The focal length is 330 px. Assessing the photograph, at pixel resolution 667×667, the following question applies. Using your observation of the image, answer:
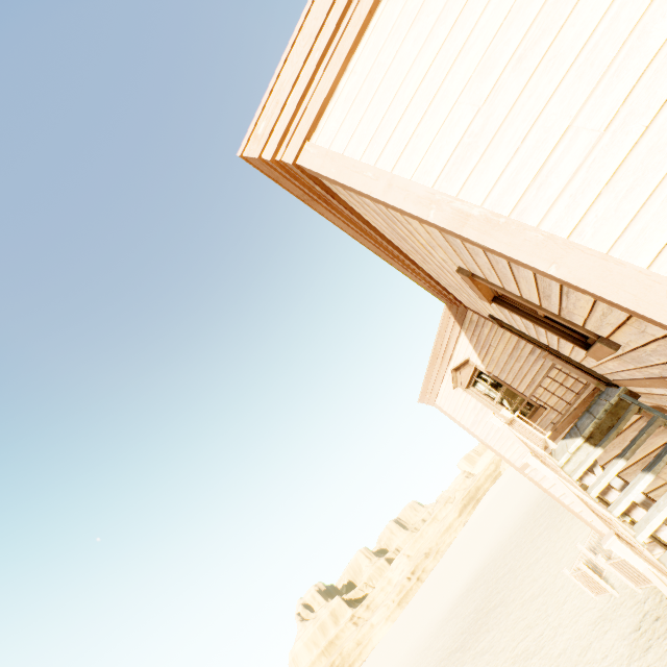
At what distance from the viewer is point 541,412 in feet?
25.6

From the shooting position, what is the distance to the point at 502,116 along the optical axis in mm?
1855

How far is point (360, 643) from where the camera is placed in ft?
260

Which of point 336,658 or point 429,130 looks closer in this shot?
point 429,130

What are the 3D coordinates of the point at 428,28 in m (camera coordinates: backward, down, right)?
(-2.18, -2.00, 0.62)

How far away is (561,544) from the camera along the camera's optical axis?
16.1m

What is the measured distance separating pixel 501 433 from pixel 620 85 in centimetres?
930

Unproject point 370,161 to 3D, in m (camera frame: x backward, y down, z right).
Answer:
(-2.31, -1.19, 0.26)

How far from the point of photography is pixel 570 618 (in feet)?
34.9

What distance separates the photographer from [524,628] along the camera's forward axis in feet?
42.9

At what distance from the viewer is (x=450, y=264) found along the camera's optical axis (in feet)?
10.8

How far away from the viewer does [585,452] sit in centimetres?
503

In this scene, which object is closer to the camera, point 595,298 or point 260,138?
point 595,298

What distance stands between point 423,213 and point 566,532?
21.2 meters

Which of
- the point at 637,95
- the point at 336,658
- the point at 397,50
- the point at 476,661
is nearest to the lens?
the point at 637,95

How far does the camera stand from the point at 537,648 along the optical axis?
1116 centimetres

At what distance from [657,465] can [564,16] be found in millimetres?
4758

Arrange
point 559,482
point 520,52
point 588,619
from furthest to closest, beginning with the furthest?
1. point 588,619
2. point 559,482
3. point 520,52

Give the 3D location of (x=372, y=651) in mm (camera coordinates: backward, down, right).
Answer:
(-71750, 68499, 8408)

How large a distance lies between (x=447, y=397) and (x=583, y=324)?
8319 mm

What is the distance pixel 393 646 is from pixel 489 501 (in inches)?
1652

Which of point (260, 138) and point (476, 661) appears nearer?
point (260, 138)

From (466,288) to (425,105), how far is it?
2.72 metres
